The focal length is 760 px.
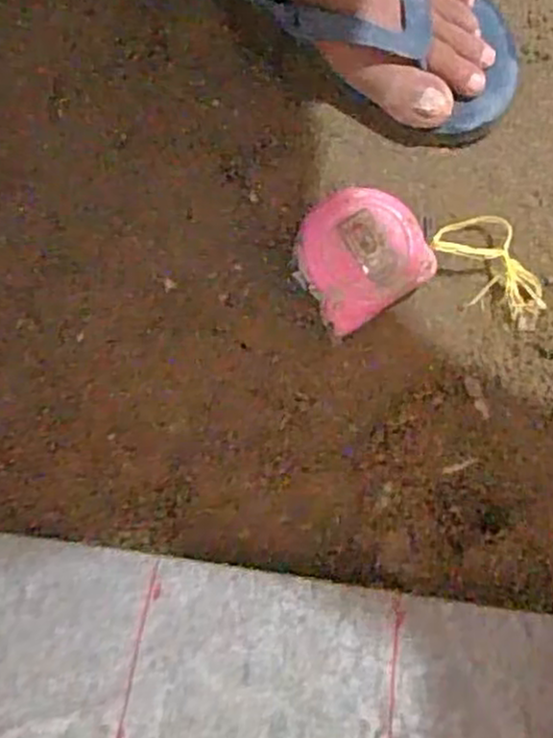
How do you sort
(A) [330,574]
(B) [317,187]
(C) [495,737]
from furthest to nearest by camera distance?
1. (B) [317,187]
2. (A) [330,574]
3. (C) [495,737]

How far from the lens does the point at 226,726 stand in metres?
0.35

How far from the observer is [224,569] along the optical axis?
1.201ft

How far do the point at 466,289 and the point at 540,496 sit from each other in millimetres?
114

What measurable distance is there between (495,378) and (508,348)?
0.058 ft

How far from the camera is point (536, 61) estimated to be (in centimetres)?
43.0

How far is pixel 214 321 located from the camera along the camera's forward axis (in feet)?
1.34

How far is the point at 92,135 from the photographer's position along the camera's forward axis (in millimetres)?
446

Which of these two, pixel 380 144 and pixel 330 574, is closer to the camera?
pixel 330 574

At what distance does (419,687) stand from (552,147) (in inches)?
11.54

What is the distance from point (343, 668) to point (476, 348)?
165mm

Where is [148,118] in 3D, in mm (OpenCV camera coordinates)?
(-76, -151, 445)

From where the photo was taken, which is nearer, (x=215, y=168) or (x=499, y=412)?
(x=499, y=412)

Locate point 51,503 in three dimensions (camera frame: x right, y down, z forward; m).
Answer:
(-0.104, 0.060, 0.388)

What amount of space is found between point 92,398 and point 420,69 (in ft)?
0.82

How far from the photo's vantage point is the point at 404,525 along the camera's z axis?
1.222ft

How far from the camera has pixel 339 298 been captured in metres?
0.38

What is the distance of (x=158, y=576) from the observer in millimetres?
367

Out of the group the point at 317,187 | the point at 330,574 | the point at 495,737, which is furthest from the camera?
the point at 317,187

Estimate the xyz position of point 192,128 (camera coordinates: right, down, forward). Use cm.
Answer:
(-4.9, -14.3, 43.6)

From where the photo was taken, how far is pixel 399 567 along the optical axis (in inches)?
14.33

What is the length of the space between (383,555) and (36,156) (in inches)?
11.57

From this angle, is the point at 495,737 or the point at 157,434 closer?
the point at 495,737
